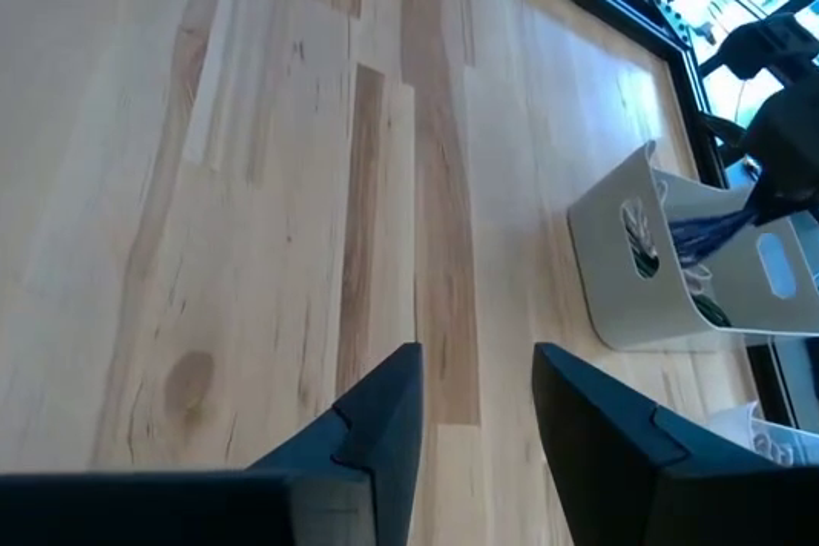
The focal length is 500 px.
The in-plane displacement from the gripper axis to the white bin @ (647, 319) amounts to 12.9 cm to the right and 8.5 cm down.
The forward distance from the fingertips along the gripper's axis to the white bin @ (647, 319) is 20.1 cm.
